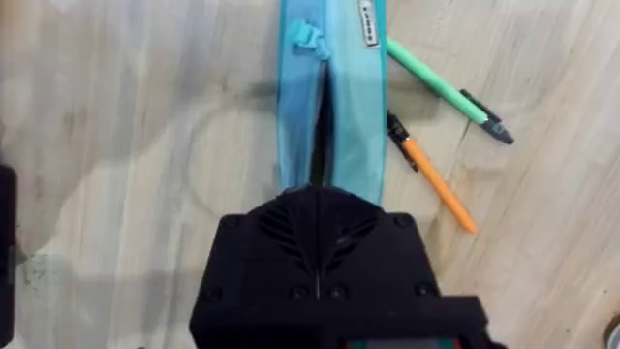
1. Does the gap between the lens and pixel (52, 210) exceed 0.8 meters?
no
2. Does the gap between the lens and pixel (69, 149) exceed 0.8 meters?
no
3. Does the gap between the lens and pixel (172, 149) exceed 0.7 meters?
no
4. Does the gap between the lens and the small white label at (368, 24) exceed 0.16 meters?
yes
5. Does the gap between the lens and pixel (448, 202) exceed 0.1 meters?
yes
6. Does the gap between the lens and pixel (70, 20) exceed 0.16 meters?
yes
